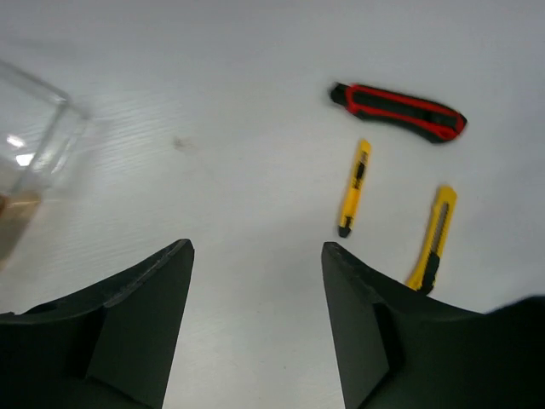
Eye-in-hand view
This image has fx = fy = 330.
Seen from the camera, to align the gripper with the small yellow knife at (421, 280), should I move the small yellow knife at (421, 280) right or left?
left
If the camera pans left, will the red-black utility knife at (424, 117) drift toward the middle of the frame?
no
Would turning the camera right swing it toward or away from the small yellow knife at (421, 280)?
toward
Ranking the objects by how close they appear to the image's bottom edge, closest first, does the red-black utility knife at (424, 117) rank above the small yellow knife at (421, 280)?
no
